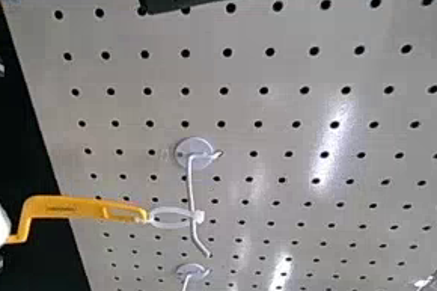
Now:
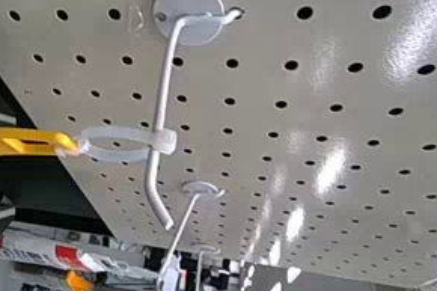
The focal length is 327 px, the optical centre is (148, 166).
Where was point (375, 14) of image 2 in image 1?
[286, 154]
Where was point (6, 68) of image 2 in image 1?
[67, 182]
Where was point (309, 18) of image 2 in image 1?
[256, 156]
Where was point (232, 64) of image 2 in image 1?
[217, 178]
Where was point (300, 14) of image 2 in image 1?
[251, 154]
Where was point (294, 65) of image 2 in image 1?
[251, 179]
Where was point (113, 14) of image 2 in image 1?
[151, 152]
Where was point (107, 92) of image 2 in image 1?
[135, 197]
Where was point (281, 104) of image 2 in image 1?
[245, 202]
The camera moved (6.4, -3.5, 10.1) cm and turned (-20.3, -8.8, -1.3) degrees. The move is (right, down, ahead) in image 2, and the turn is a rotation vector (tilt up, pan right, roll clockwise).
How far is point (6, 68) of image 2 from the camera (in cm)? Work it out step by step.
Match in image 1: (67, 182)
Lens distortion: small
Without the rotation = (67, 182) rotated by (20.3, 8.8, 1.3) degrees = (118, 62)
Parallax in x = 118 - 6 = 112 px
Pixels from centre = 118 - 148 = -30 px
Depth = (focal length × move right - pixels from centre × move ahead) / parallax = (327 × 6.4 - (-30) × 10.1) / 112 = (2092.8 - (-303)) / 112 = 2395.8 / 112 = 21.4 cm
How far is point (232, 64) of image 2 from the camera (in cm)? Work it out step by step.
Match in image 1: (217, 178)
Lens distortion: small
Without the rotation = (217, 178) rotated by (20.3, 8.8, 1.3) degrees = (278, 58)
Parallax in x = 278 - 232 = 46 px
Pixels from centre = 278 - 148 = 130 px
Depth = (focal length × move right - pixels from centre × move ahead) / parallax = (327 × 6.4 - 130 × 10.1) / 46 = (2092.8 - 1313) / 46 = 779.8 / 46 = 17.0 cm
